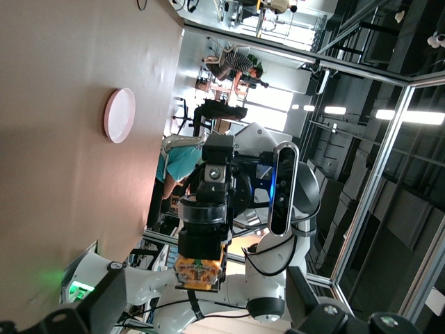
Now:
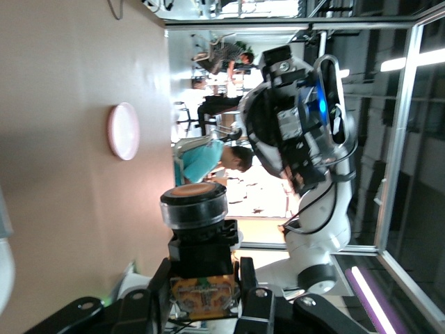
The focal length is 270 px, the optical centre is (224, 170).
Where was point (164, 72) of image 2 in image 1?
[172, 67]
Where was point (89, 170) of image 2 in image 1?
[77, 144]
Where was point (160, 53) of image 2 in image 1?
[173, 49]
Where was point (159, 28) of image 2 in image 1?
[177, 26]
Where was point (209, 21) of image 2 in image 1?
[226, 32]
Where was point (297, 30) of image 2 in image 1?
[305, 61]
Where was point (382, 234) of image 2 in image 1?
[340, 269]
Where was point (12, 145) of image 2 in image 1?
[11, 104]
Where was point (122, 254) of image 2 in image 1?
[88, 232]
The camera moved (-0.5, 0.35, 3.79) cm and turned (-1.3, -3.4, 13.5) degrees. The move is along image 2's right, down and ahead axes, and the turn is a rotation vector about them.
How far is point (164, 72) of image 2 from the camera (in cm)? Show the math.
Match in image 1: (172, 67)
Lens distortion: small
With the camera's turn undone = (172, 67) rotated by (1.3, 3.4, -13.5) degrees = (165, 74)
Parallax in y = 74 - 72 = 2 px, too small to triangulate
Depth by eye ~ 127.2 cm
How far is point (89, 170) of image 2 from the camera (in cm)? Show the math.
Match in image 1: (77, 144)
Lens distortion: small
With the camera's turn undone = (77, 144) rotated by (1.3, 3.4, -13.5) degrees = (94, 171)
Parallax in x = 94 - 89 = 5 px, too small to triangulate
Depth by eye ~ 68.7 cm
